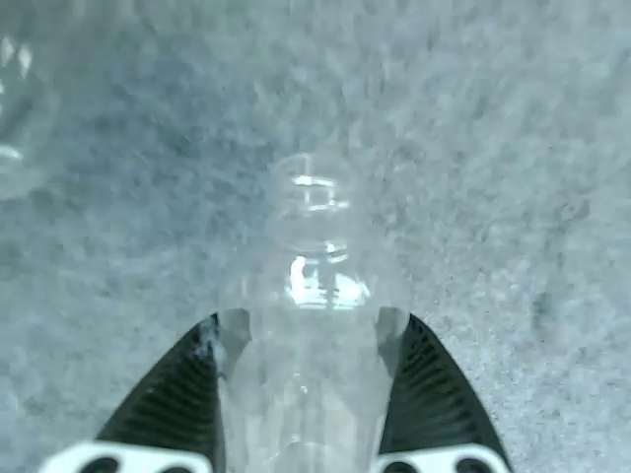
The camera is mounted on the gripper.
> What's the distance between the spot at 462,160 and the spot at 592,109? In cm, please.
5.7 centimeters
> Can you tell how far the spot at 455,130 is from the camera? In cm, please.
16.9 centimeters
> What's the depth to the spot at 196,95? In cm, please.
15.3 centimeters
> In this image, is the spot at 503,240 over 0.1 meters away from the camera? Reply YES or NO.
YES
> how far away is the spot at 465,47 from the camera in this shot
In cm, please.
16.5 centimeters
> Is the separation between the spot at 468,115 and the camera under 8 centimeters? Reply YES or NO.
NO
